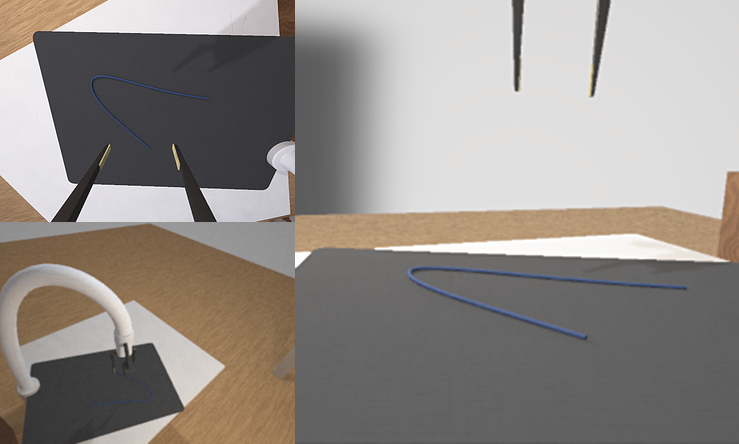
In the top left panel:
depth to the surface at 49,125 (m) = 0.352
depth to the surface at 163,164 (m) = 0.390
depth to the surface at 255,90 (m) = 0.308
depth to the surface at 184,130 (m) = 0.348
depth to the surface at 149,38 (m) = 0.274
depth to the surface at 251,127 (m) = 0.341
